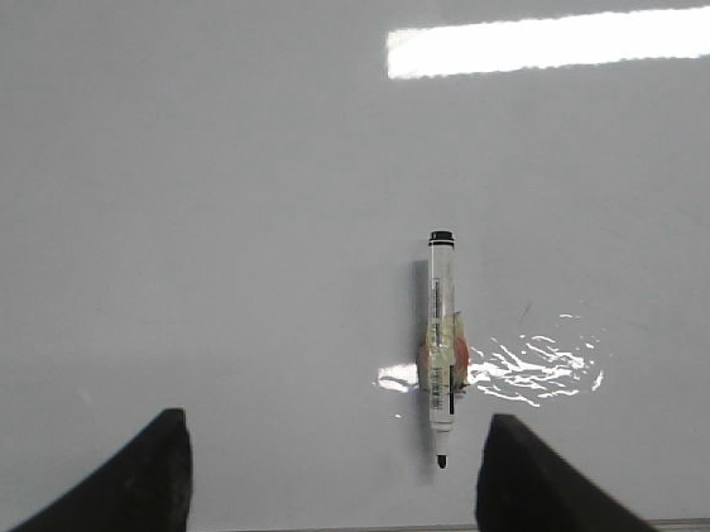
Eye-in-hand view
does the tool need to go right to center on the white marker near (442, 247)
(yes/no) yes
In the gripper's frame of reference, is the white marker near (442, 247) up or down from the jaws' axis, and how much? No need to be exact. You'd move 4 centimetres down.
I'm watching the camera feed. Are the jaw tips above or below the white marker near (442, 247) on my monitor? The jaw tips appear below the white marker near (442, 247) in the frame.
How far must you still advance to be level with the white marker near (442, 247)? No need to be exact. 25 centimetres more.
